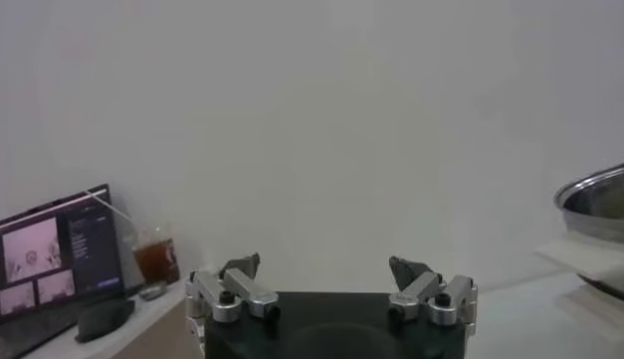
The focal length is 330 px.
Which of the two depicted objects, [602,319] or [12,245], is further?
[12,245]

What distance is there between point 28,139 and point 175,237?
431mm

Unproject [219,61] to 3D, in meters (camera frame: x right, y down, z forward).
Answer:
(-0.197, -0.251, 0.695)

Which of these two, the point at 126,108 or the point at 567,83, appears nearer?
the point at 567,83

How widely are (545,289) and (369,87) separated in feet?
1.63

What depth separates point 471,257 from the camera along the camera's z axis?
0.65 metres

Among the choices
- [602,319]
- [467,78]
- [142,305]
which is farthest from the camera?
[467,78]

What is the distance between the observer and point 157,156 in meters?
0.73

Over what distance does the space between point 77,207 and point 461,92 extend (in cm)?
86.3

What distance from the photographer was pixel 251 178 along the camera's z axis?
0.71 meters

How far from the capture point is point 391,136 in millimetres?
656

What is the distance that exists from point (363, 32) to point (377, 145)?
22.5cm

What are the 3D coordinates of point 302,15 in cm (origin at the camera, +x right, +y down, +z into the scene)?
(-2.0, -33.2, 66.2)

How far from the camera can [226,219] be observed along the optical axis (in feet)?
2.38

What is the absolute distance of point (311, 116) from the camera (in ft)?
2.22

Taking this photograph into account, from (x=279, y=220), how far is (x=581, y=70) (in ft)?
2.11

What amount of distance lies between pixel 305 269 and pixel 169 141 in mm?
410

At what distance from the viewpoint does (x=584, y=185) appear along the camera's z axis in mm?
396

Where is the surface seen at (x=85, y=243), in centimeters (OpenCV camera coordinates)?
(-50.8, 14.2, 72.6)

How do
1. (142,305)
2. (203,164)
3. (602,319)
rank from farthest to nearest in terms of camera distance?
(203,164) → (142,305) → (602,319)

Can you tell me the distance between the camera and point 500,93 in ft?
2.03

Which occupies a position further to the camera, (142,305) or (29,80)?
(29,80)

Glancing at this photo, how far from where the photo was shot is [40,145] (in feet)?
2.54
